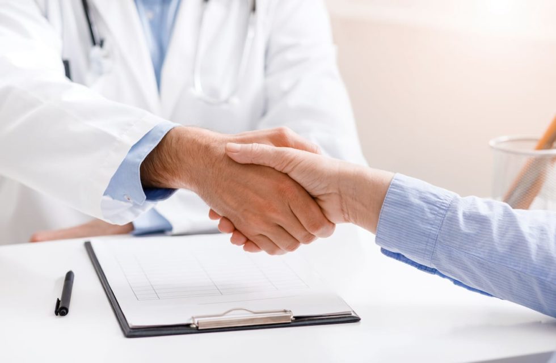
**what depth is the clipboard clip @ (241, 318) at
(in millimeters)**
889 mm

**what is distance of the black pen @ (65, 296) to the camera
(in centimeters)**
92.9 cm

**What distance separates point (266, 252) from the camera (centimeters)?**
108.5 cm

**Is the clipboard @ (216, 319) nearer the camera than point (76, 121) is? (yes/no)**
yes

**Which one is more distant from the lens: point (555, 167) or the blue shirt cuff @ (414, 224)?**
point (555, 167)

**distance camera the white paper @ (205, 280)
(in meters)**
0.994 m

